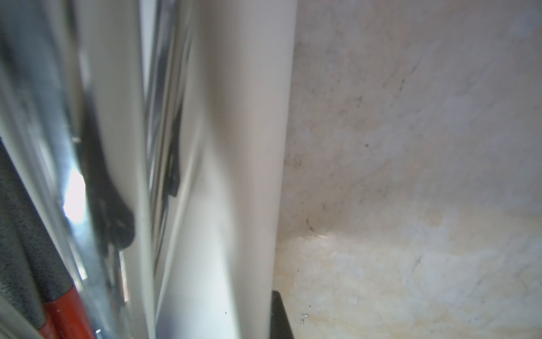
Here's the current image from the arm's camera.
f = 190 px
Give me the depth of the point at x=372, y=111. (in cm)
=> 7.1
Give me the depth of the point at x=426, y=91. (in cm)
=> 6.4
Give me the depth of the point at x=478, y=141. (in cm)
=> 6.7
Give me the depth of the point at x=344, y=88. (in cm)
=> 7.0
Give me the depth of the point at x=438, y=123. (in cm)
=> 6.7
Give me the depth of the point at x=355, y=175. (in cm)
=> 8.3
